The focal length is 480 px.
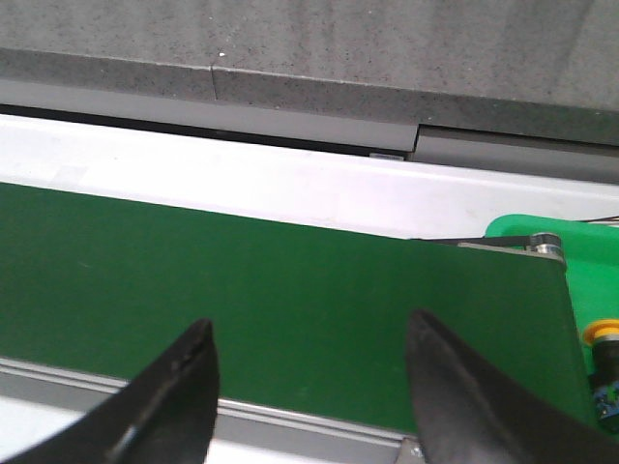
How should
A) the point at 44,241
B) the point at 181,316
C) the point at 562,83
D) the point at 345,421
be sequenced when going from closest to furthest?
the point at 345,421
the point at 181,316
the point at 44,241
the point at 562,83

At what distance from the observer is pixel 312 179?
1.699ft

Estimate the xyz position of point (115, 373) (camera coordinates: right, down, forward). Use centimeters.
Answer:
(-11.7, 9.4, 29.5)

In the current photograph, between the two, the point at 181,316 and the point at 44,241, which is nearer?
the point at 181,316

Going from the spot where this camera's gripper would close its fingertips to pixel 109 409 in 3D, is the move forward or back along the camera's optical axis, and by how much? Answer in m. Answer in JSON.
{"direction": "back", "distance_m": 0.041}

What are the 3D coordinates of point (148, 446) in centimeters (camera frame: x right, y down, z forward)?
(-2.3, 3.2, 6.9)

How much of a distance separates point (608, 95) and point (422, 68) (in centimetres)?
18.0

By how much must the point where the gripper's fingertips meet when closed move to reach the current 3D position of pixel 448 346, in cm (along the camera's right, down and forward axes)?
(2.4, -0.8, -2.4)

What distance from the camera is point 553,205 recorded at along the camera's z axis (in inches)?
19.49

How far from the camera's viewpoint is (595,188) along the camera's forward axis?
20.24 inches

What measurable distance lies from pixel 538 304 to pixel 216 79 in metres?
0.37

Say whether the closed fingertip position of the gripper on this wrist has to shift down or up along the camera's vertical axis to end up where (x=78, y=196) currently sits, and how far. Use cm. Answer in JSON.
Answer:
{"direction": "up", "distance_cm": 5.2}

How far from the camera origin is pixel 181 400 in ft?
0.28

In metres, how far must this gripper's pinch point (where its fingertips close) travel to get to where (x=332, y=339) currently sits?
0.20

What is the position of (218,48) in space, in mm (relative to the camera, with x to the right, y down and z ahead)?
(-96, -186, 518)

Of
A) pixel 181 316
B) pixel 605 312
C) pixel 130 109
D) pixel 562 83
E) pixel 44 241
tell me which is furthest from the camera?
pixel 130 109

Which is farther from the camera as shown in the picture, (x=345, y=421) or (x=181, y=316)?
(x=181, y=316)

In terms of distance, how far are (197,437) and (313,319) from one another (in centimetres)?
23.1

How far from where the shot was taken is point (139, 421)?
0.234 ft

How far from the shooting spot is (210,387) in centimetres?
10.3

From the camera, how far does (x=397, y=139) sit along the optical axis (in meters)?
0.54

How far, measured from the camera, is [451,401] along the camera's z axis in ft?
0.27

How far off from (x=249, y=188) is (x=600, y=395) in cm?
35.3

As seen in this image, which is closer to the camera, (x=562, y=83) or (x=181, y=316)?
(x=181, y=316)

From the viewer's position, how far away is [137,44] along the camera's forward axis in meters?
0.52

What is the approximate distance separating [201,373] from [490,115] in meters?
0.45

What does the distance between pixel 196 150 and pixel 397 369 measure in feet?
1.16
